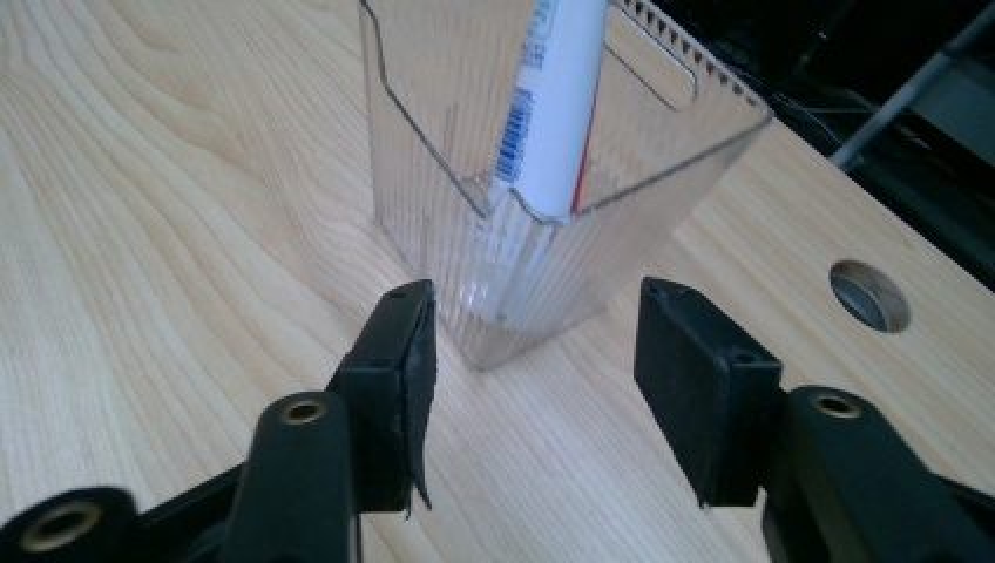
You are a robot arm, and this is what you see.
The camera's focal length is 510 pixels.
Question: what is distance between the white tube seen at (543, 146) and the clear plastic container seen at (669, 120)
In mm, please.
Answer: 51 millimeters

